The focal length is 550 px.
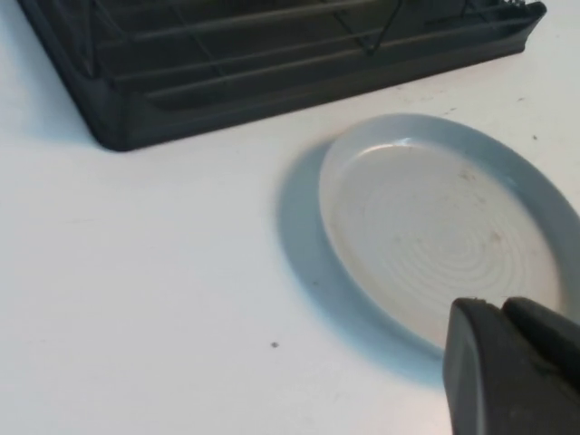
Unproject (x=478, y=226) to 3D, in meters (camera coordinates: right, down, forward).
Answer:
(0.127, 0.002, 0.378)

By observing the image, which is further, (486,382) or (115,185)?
(115,185)

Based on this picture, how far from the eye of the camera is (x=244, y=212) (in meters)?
0.35

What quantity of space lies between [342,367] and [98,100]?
0.22 meters

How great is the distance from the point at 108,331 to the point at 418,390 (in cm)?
16.7

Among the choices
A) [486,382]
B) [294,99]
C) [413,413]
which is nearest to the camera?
[486,382]

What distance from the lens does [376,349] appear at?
30.6 cm

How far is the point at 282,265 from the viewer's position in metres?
0.33

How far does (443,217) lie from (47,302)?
0.826ft

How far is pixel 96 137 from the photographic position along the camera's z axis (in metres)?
0.37

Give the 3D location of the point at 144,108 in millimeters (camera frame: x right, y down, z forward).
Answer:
(-92, -72, 345)

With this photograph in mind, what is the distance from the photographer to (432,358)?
30.7 cm

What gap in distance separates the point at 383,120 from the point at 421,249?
0.343ft

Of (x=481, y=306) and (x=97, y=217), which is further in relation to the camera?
(x=97, y=217)

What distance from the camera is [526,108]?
475 mm

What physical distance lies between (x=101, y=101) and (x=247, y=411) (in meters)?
0.21

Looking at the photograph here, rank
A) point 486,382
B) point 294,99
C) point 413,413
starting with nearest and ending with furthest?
point 486,382
point 413,413
point 294,99

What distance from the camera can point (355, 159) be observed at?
394mm

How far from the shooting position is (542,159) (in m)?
0.43

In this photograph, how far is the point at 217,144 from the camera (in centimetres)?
38.3

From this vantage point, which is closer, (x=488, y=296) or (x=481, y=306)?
(x=481, y=306)

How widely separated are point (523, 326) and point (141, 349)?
23.0 cm

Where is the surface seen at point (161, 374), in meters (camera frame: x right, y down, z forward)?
(-0.066, 0.077, 0.282)
